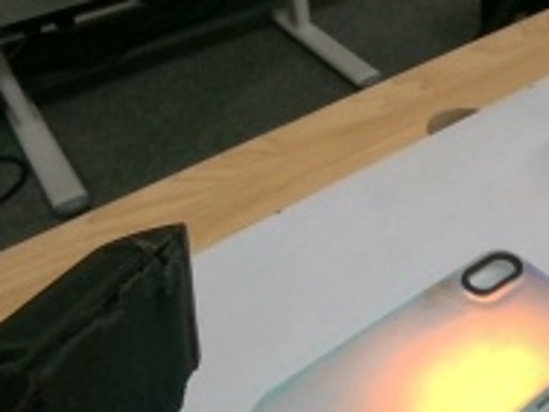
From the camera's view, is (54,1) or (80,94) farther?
(80,94)

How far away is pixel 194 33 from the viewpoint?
1995 mm

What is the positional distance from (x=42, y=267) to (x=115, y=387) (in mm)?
321

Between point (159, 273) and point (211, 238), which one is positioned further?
point (211, 238)

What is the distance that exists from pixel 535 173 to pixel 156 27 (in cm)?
184.1

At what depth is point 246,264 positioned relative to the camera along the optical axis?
331 millimetres

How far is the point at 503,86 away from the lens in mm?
454

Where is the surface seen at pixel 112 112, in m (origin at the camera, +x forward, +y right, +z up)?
(1.721, -0.392, 0.232)

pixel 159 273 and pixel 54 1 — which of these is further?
pixel 54 1

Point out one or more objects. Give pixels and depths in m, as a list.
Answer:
- case (433,410): 0.246 m

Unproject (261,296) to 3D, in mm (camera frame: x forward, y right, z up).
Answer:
(312, -5, -44)

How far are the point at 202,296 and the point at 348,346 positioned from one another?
0.259 ft

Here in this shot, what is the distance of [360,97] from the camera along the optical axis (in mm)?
468

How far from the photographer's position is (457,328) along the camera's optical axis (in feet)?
0.892

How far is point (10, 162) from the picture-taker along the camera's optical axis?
1.617 meters

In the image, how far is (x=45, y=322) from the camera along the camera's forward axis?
73mm

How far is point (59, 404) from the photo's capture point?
6.8 centimetres
